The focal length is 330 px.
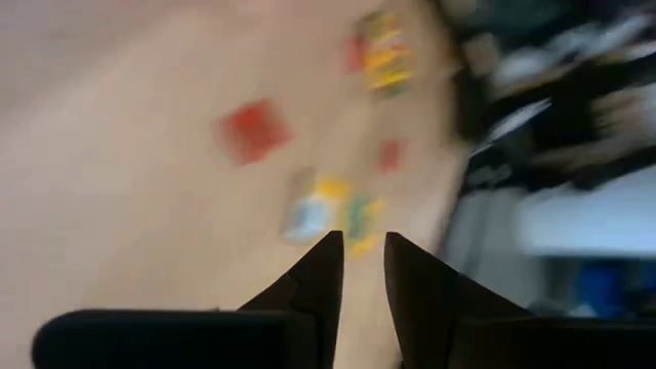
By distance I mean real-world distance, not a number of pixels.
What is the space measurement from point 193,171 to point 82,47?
11.7 cm

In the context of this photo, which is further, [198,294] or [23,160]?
[198,294]

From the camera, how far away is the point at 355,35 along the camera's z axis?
466 millimetres

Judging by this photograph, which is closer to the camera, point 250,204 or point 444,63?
point 250,204

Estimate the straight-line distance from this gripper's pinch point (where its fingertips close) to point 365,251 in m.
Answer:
0.33

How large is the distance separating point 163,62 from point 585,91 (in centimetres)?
70.8

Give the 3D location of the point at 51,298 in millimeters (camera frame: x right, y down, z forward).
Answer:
(-180, 72, 212)

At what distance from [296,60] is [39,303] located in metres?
0.32

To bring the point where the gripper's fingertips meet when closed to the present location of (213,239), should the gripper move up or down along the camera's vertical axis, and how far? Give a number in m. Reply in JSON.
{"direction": "down", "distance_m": 0.026}

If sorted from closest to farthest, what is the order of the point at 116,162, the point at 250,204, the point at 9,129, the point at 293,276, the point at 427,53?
1. the point at 293,276
2. the point at 9,129
3. the point at 116,162
4. the point at 250,204
5. the point at 427,53

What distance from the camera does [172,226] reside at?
269mm

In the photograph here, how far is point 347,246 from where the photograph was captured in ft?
1.35

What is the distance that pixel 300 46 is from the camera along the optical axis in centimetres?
39.0

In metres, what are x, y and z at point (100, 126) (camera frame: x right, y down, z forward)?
(-0.169, -0.045, 0.241)

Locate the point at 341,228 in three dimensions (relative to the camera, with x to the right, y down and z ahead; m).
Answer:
(0.013, 0.049, 0.407)

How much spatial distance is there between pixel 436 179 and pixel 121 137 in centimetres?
48.2

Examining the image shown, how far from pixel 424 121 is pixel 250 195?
1.218ft

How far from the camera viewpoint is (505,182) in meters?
0.83

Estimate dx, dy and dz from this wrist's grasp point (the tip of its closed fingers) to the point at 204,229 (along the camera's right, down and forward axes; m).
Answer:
(-0.120, 0.017, 0.178)

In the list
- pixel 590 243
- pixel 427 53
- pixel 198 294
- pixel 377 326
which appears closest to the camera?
pixel 198 294

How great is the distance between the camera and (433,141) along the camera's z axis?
0.59 meters

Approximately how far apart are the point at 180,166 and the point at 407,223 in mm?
343

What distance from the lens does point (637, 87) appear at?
57.7 centimetres

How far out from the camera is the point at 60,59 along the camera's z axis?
0.23 metres

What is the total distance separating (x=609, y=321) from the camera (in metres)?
0.04

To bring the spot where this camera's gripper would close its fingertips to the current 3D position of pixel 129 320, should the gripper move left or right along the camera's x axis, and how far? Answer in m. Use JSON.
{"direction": "left", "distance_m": 0.031}

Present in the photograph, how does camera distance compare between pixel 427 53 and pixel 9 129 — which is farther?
pixel 427 53
